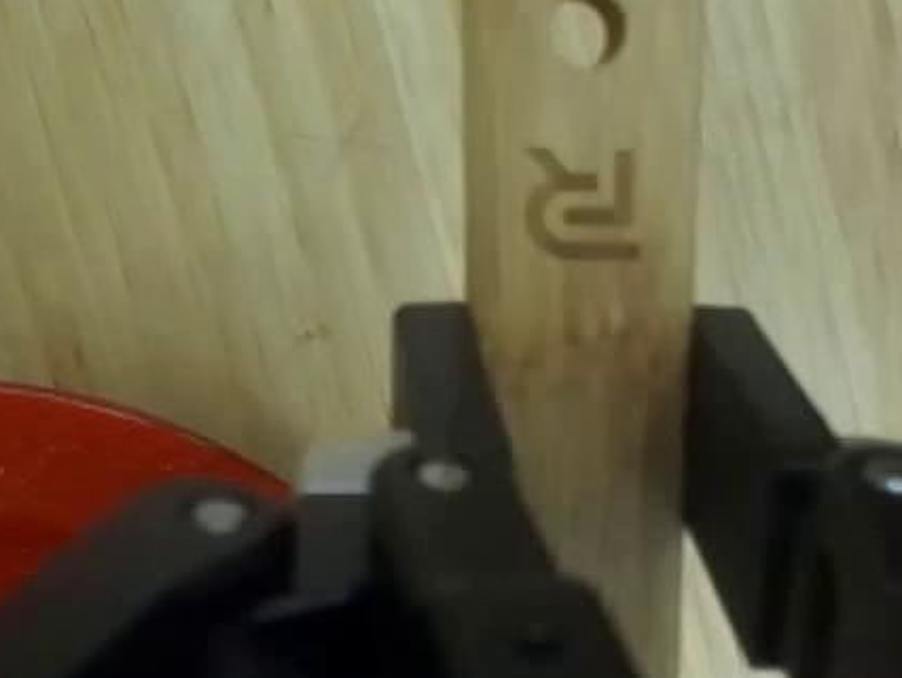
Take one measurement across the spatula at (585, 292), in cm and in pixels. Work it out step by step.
True size ≈ 2.3 cm
Edge pixels: (467, 295), (694, 290)
Apparent size = √((694 − 467)² + (295 − 290)²) = 227 px
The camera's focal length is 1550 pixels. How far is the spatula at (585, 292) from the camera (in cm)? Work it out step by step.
Depth = focal length × true size ÷ apparent size = 1550 × 2.3 ÷ 227 = 15.7 cm
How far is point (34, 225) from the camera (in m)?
0.348
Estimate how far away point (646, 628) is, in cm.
9.9
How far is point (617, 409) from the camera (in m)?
0.162
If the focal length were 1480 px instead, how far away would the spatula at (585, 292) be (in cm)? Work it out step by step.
Depth = focal length × true size ÷ apparent size = 1480 × 2.3 ÷ 227 = 15.0 cm
